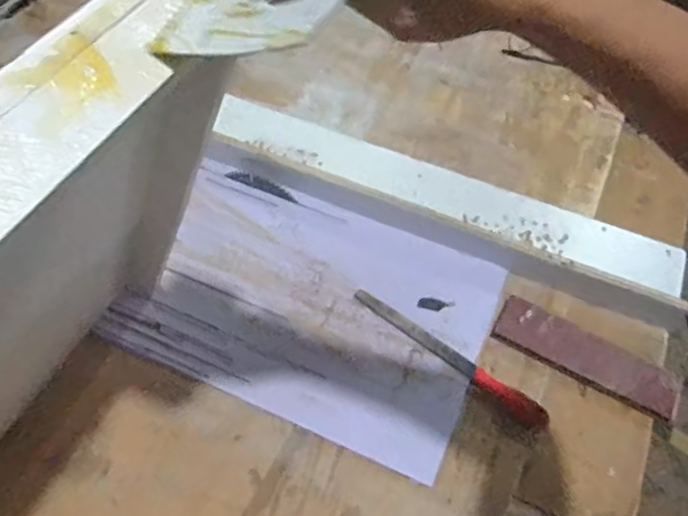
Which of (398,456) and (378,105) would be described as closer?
(398,456)

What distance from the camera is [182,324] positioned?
0.822 m

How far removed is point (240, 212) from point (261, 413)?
0.342m

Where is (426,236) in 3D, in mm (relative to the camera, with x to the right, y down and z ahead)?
(129, -33, 904)

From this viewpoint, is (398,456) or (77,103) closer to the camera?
(77,103)

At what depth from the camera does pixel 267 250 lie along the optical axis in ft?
2.946

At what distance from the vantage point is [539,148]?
3.548 feet

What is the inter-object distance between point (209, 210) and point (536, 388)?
0.558 m

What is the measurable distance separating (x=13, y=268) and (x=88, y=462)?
0.854ft

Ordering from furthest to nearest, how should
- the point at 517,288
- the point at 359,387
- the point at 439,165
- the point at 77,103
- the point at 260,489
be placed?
the point at 439,165, the point at 517,288, the point at 359,387, the point at 260,489, the point at 77,103

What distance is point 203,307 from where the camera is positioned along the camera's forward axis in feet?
2.757

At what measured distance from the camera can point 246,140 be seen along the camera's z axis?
38.98 inches

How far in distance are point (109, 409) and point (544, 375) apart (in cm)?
58.1

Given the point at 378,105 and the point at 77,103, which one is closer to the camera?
the point at 77,103

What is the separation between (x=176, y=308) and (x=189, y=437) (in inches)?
7.49

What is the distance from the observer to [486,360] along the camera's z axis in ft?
2.606

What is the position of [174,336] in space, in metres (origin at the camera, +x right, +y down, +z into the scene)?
(-0.236, 0.109, 0.809)

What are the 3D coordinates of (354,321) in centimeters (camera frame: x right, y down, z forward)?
(1.5, 9.1, 82.2)

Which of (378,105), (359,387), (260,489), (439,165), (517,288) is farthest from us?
(378,105)

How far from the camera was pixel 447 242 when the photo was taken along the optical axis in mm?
897

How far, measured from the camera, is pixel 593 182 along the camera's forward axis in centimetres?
100.7

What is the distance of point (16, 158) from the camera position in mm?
271

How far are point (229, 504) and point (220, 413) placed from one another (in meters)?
0.112
